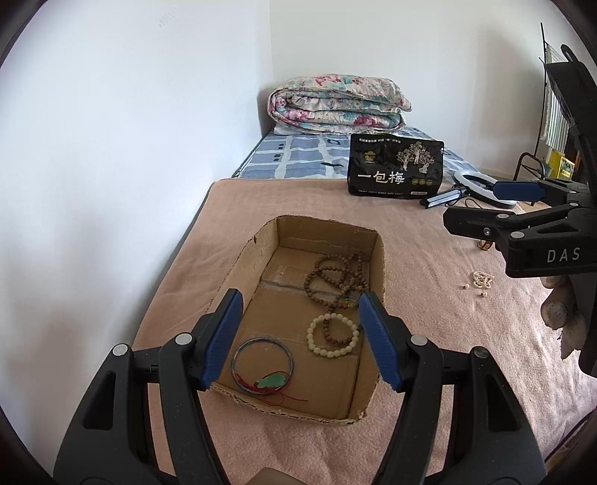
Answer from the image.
Query: Estimate the real-world distance between the spot at pixel (296, 174) and the spot at pixel (278, 237).
Result: 344 mm
Query: Estimate the real-world distance between the spot at pixel (450, 153) and the spot at pixel (487, 276).
Result: 925 mm
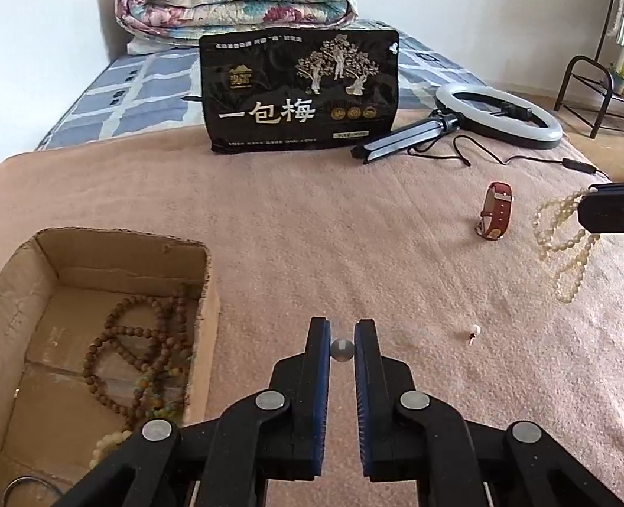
Query: Estimate the real-world distance between the spot at pixel (470, 298) and the spot at pixel (358, 244).
Result: 109 mm
Query: Estimate the real-world distance between the spot at pixel (101, 367) and the spot at pixel (413, 410).
Result: 229 mm
